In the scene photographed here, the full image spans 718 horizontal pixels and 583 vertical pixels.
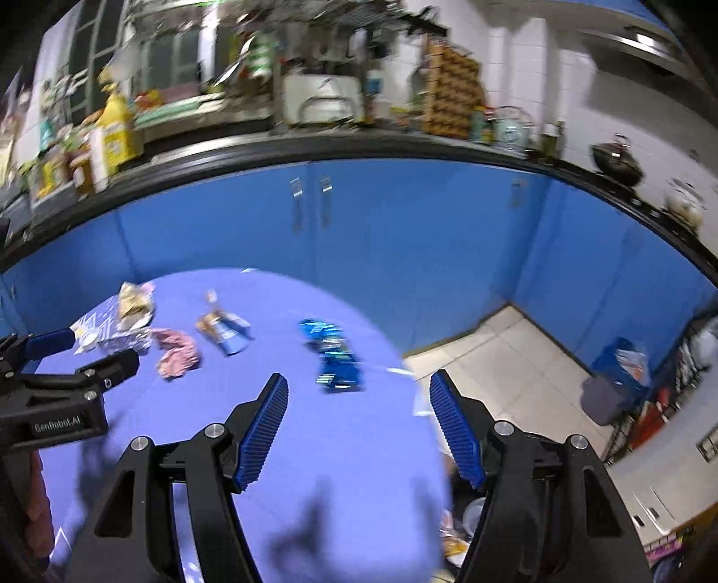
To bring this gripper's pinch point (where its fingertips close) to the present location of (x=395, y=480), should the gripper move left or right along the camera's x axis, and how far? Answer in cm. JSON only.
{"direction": "right", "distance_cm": 2.9}

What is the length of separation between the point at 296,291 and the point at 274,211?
7.73 inches

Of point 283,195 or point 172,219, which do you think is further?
point 283,195

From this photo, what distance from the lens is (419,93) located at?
89.4cm

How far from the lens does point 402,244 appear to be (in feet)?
2.295

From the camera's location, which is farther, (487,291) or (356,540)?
(487,291)

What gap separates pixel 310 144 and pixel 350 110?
1.787 feet

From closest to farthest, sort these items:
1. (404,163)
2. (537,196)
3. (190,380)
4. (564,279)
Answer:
(190,380), (404,163), (537,196), (564,279)

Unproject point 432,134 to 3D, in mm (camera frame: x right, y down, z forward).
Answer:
(306, -703, 960)

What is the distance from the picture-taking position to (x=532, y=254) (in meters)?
1.128

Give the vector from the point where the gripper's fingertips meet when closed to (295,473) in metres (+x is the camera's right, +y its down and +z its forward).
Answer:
(-0.052, 0.100, 0.059)

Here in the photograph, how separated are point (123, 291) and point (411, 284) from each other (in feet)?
2.360

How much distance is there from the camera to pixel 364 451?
8.25 inches

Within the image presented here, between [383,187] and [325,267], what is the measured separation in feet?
0.729

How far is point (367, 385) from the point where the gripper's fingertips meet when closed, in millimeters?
143

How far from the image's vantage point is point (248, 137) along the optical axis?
74.8 centimetres

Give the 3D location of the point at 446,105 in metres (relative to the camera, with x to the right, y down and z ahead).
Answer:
(0.366, -0.831, 0.888)

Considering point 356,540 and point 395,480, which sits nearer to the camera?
point 356,540

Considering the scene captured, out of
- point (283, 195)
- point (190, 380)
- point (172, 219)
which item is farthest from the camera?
point (283, 195)

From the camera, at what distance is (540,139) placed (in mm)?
1069

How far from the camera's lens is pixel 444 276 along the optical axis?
868 mm

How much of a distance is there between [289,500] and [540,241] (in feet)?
4.431

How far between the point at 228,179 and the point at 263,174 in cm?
6.4

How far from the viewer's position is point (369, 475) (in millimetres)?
192

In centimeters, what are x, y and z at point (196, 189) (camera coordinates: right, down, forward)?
(-27.3, -19.5, 37.9)

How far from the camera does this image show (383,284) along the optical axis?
749mm

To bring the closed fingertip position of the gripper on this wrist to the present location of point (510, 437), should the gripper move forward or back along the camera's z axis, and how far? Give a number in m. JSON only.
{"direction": "back", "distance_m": 0.062}
